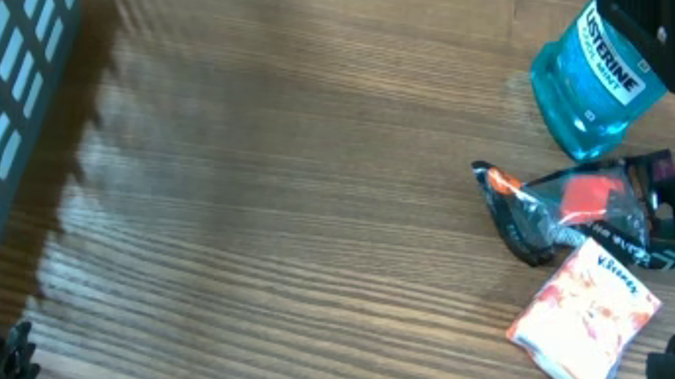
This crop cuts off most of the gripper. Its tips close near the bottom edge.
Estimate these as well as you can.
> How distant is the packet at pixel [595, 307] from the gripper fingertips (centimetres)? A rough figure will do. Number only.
29
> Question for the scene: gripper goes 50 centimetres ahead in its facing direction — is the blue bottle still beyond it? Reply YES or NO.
NO.
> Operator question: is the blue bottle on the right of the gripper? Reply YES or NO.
YES.
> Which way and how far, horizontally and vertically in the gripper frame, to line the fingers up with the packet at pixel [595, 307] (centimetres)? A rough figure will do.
right: 14, down: 16
